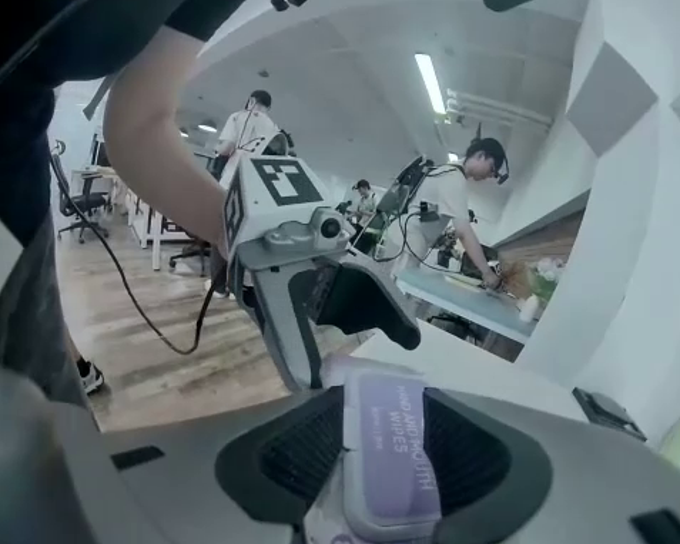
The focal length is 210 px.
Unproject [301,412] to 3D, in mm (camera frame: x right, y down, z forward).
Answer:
(-16, 51, 70)

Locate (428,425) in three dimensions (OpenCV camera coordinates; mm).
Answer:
(39, 72, 80)

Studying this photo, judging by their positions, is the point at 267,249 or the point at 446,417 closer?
the point at 446,417

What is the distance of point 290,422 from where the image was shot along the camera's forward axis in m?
0.06

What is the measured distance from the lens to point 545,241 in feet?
4.16

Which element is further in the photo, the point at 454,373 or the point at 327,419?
the point at 454,373

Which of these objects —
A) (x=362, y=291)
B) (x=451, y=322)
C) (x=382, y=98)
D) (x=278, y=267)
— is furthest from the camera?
(x=382, y=98)

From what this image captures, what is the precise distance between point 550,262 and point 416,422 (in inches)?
38.31

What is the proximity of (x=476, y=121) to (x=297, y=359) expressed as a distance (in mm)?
3895

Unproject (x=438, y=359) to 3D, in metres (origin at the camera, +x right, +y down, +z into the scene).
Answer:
(0.150, 0.137, 0.293)

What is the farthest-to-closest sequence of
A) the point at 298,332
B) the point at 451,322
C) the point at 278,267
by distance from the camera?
the point at 451,322 → the point at 278,267 → the point at 298,332

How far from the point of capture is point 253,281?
0.15 m

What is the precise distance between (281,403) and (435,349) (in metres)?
0.32

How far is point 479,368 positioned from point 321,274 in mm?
306

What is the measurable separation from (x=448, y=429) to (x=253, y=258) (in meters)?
0.15

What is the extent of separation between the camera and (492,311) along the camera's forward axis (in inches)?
32.18

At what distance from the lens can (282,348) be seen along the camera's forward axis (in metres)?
0.12

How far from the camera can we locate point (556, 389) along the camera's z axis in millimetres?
244

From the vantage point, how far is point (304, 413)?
0.07m

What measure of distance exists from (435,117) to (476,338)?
326.2 cm

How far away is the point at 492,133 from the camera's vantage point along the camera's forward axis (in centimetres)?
260.1

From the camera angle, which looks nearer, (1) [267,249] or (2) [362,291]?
(1) [267,249]

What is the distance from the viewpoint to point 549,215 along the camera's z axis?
3.420 ft
